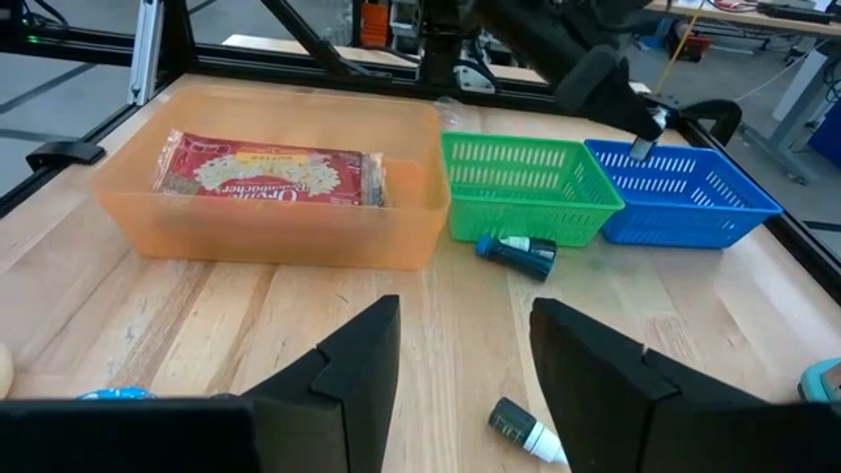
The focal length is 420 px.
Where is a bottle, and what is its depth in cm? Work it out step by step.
Pixel: (527, 262)
Opposite edges: (481, 237), (551, 266)
Size in the image = √((551 - 481)² + (266 - 237)²) = 76 px
Physical size ≈ 6.4 cm
Distance = focal length × physical size / size in the image = 420 × 6.4 / 76 = 35.4 cm
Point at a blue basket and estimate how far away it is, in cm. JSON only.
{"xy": [676, 210], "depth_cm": 37.0}
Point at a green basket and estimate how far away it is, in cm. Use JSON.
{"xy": [530, 184], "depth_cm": 45.1}
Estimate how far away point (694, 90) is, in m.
2.989
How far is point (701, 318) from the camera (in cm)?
34.1
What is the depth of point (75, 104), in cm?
213.1
